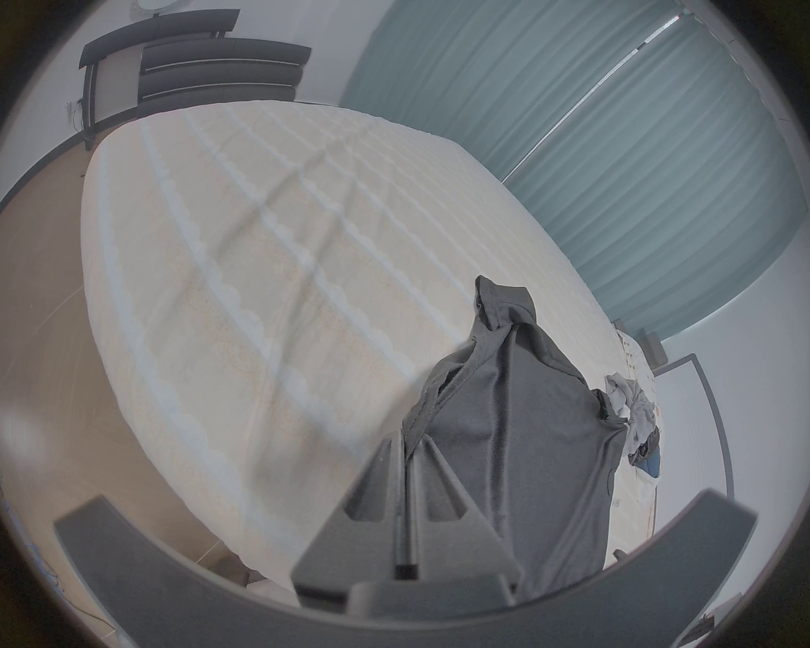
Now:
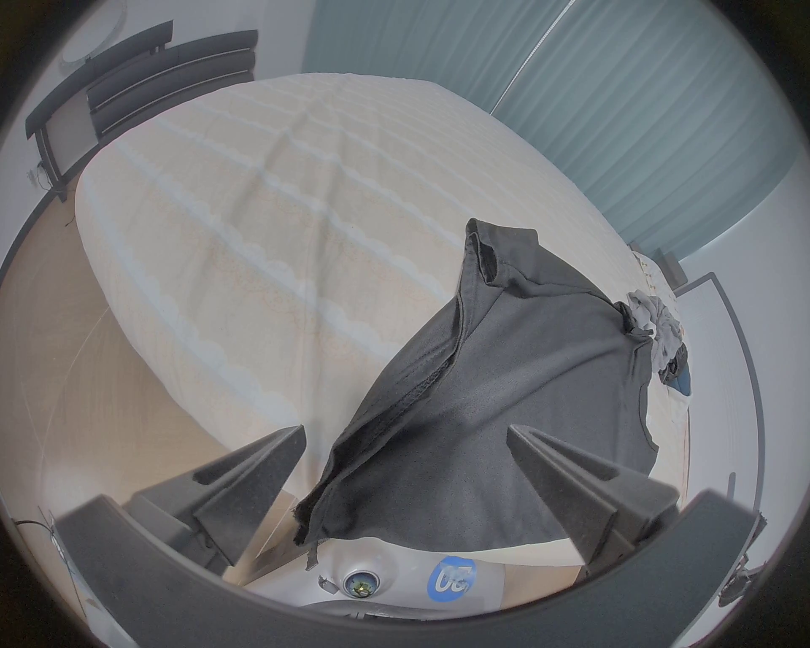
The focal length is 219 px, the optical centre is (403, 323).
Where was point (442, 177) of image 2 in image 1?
[440, 246]
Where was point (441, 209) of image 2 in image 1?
[432, 282]
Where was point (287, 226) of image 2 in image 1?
[269, 275]
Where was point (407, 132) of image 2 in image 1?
[417, 192]
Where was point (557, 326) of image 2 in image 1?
[527, 416]
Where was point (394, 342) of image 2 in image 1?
[351, 423]
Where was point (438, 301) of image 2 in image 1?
[406, 383]
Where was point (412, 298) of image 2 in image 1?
[380, 378]
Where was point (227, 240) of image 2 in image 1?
[207, 276]
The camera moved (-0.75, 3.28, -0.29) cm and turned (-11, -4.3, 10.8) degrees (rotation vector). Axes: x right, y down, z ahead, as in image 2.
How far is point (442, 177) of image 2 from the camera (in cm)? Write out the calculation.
In image 1: (440, 246)
Lens distortion: too large to triangulate
Depth by eye ≈ 28.0 cm
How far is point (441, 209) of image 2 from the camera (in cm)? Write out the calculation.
In image 1: (432, 282)
Lens distortion: too large to triangulate
Depth by eye ≈ 24.7 cm
